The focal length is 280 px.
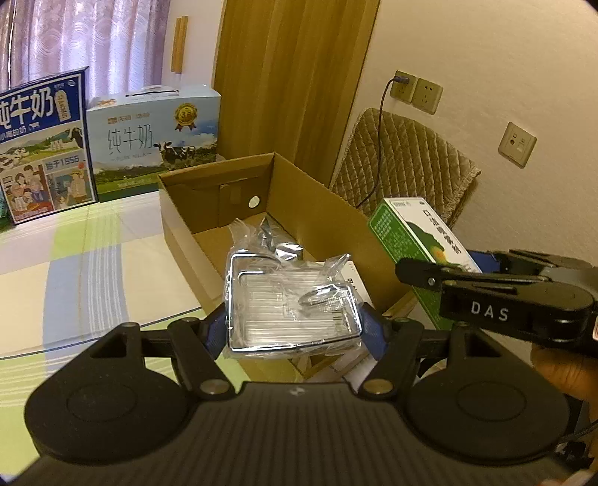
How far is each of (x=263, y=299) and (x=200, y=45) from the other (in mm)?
803

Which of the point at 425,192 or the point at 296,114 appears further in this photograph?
the point at 296,114

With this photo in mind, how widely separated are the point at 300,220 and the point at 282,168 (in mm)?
95

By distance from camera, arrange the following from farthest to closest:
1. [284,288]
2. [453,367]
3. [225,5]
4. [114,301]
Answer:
[225,5]
[114,301]
[284,288]
[453,367]

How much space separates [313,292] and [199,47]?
0.807 m

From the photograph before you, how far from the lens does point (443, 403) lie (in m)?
0.049

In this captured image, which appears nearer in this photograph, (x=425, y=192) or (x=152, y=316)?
(x=152, y=316)

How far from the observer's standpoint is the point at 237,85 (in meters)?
0.627

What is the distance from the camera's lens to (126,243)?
41.4cm

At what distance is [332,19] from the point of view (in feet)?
2.046

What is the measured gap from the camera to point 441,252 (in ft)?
0.619

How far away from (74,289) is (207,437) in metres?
0.426

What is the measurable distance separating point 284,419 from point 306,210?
0.420 m

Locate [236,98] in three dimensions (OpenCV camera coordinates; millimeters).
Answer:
(-159, -367, 650)

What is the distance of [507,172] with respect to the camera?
1.783ft

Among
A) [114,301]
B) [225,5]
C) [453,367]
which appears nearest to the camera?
[453,367]

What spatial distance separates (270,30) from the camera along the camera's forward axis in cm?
56.5

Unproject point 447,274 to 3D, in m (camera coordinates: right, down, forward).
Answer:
(0.090, 0.021, 0.150)

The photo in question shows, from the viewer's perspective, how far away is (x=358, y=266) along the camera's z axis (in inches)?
15.93

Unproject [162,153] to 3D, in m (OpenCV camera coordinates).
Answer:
(-0.273, -0.174, 0.496)

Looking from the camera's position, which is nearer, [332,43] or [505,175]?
[505,175]

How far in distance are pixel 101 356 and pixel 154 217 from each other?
46.8 cm

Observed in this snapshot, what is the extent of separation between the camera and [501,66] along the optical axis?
455 millimetres
